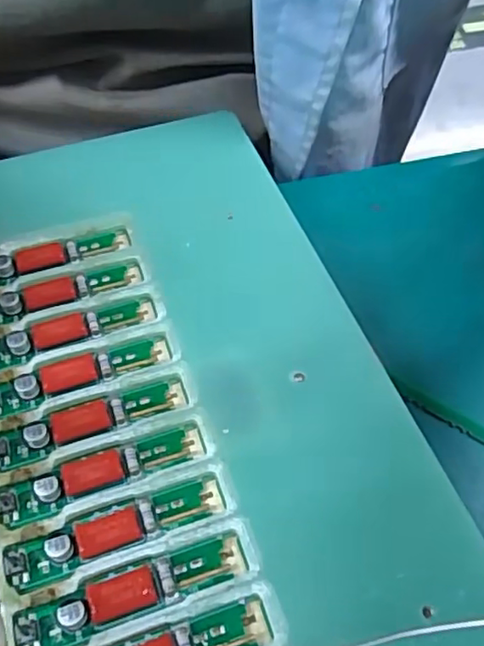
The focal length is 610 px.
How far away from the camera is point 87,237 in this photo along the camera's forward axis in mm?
219

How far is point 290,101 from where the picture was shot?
0.801 ft

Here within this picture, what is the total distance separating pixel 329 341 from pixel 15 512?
10.3cm

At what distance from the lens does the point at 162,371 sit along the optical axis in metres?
0.183

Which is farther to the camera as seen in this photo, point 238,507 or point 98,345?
point 98,345

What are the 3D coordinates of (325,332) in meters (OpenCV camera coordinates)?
(0.026, 0.004, 0.193)

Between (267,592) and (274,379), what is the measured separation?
2.40 inches

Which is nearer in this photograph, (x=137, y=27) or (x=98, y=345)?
(x=98, y=345)

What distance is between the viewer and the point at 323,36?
0.214 m

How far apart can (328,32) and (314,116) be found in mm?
34

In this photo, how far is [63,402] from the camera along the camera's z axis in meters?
0.178

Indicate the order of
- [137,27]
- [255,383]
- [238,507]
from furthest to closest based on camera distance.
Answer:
[137,27] → [255,383] → [238,507]

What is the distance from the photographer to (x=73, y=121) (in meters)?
0.294

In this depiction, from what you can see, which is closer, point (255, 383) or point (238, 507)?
point (238, 507)

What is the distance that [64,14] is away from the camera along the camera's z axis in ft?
0.771

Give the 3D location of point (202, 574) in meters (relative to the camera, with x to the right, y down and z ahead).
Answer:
(-0.010, 0.064, 0.151)

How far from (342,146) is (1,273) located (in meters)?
0.161

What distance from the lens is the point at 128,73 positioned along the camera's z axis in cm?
27.0

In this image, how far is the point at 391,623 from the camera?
14.0 cm

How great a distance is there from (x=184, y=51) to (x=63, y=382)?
154mm

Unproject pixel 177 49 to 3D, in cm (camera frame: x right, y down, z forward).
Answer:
(-2.7, -11.2, 25.8)

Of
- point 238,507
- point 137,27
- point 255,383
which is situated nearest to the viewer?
point 238,507

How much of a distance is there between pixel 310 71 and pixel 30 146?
0.148 metres
